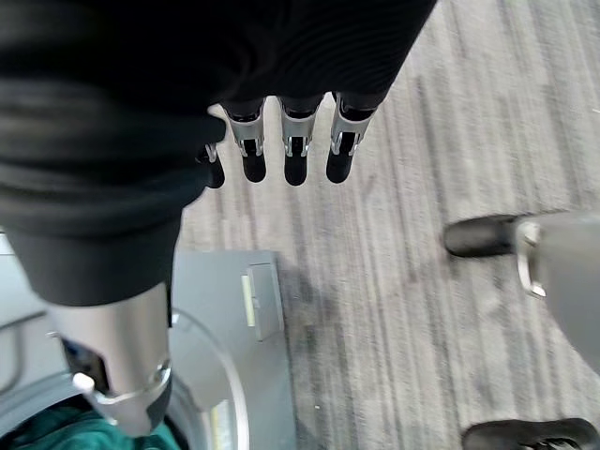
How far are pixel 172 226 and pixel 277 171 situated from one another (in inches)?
22.29

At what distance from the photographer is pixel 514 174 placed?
471mm

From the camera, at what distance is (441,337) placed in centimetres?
50.0

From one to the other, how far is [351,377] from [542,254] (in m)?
0.39

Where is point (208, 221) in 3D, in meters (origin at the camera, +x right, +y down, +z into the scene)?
(-0.177, -0.038, 0.683)

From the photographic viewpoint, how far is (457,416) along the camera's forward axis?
0.49 m

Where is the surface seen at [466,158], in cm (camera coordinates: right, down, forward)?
(30.2, -13.2, 49.6)

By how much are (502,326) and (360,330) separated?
22.2 centimetres

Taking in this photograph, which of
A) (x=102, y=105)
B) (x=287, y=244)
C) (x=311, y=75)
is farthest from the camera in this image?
(x=287, y=244)

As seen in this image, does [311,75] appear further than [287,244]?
No

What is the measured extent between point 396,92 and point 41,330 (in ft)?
1.97

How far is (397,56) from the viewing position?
75 mm

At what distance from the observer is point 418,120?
523 mm

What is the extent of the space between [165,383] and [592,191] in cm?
61.1

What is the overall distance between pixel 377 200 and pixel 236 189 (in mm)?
298

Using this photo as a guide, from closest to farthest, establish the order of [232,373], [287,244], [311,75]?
[311,75] < [232,373] < [287,244]

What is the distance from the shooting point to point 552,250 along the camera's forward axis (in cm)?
25.1

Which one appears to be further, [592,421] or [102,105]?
[592,421]

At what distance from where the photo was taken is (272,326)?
1.713 ft

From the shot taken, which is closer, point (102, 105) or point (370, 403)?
point (102, 105)

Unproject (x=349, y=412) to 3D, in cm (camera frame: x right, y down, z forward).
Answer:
(11.9, 32.3, 55.3)

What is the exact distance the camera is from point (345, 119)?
12.9 cm

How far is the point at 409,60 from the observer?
1.750 ft
